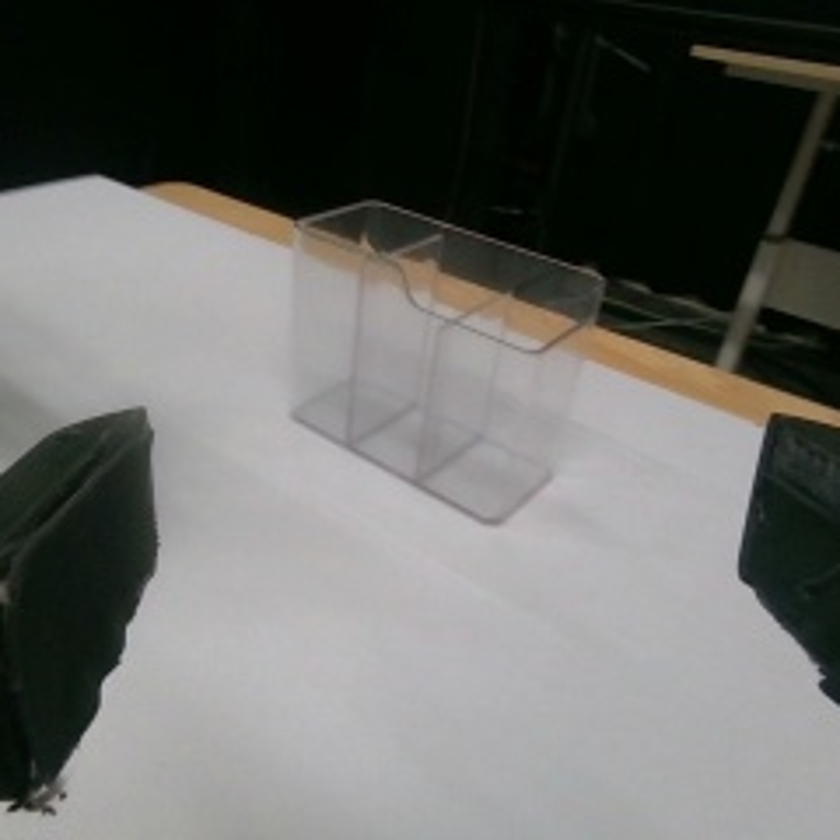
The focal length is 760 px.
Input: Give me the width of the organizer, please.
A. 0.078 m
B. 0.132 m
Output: B.
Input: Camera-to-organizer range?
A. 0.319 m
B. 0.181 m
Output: A.
